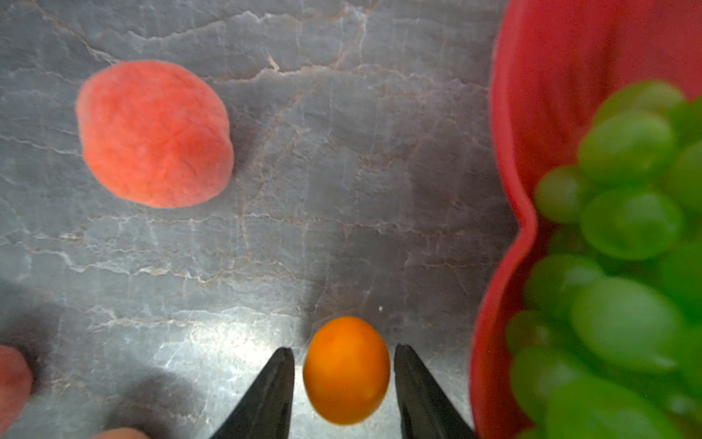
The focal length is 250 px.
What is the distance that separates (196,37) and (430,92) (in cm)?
9.8

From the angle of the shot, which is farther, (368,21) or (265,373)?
(368,21)

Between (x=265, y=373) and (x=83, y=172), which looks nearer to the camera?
(x=265, y=373)

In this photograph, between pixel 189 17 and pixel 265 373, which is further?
pixel 189 17

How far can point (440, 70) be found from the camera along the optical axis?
0.102 meters

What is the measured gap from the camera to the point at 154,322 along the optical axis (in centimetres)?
10.9

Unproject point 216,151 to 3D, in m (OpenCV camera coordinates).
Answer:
(-0.040, -0.020, 0.078)

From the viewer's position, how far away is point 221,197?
0.344 ft

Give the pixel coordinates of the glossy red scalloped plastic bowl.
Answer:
(505,152)

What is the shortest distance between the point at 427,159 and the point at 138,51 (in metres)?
0.127

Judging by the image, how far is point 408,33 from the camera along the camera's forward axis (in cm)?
10.1

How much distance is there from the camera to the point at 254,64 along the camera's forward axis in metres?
0.101

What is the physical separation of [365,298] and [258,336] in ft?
0.164

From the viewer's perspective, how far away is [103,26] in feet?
0.330

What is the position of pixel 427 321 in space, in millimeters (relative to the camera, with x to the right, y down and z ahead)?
(37, 43, 109)

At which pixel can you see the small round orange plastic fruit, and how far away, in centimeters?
(346, 370), 8.1 centimeters

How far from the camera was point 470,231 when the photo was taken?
10.6 centimetres

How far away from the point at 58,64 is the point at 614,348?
0.198 metres

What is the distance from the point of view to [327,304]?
0.355 ft
